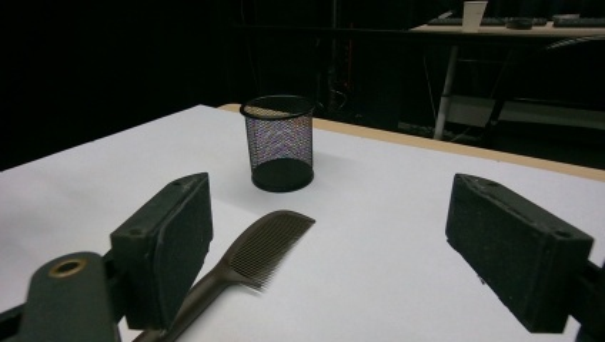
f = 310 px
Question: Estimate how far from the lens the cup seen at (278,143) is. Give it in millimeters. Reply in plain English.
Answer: I'd say 350 millimetres.

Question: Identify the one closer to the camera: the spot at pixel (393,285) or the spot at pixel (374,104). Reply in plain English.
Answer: The spot at pixel (393,285).

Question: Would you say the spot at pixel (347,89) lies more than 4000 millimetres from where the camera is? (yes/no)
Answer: no

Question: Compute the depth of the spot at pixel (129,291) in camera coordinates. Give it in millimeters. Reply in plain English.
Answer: Roughly 65 millimetres from the viewpoint.

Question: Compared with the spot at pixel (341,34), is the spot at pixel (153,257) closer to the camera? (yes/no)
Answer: yes

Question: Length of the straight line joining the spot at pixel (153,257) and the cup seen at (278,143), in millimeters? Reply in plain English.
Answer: Around 290 millimetres.

